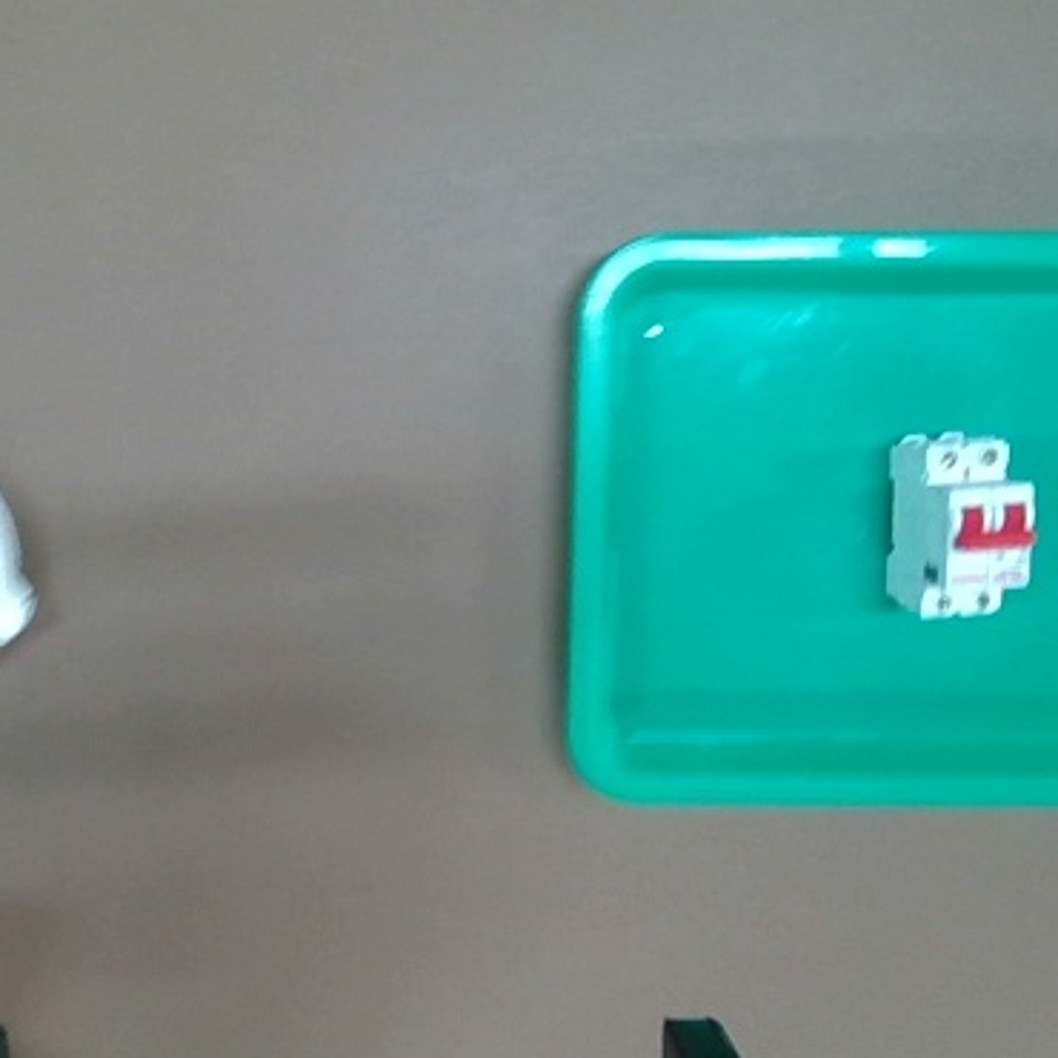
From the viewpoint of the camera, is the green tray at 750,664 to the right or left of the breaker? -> Left.
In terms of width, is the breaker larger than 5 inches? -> Nope.
